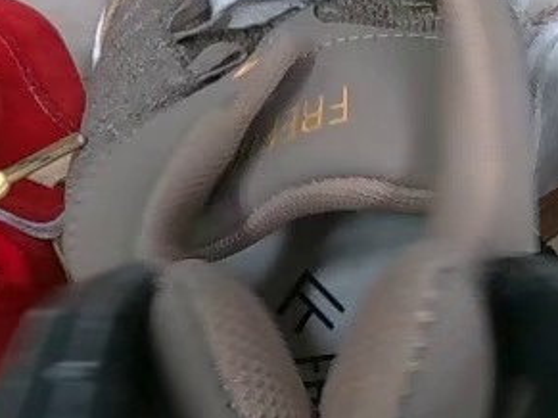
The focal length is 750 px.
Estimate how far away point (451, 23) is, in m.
0.121
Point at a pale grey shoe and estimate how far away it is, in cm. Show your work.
Position in the image: (309, 123)
Endpoints: (64, 241), (534, 209)
Size in the image = sqrt((534 - 64)^2 + (241 - 209)^2) = 471 px
True size ≈ 7.8 cm
Distance = focal length * true size / size in the image = 750 * 7.8 / 471 = 12.4 cm
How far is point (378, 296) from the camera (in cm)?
9.0
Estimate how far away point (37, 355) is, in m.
0.072
